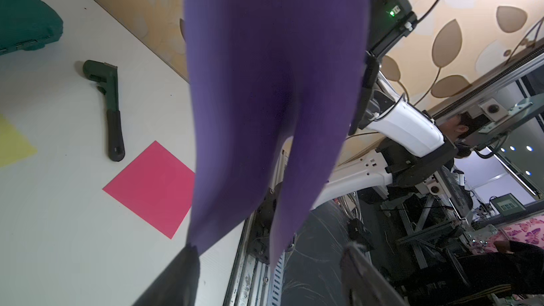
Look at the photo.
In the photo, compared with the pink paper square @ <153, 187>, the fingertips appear lower.
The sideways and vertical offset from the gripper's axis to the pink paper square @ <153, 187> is 23.3 cm left and 20.2 cm down.
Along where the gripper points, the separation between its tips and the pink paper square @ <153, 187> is 28.5 cm.
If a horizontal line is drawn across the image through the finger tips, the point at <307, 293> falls below it.
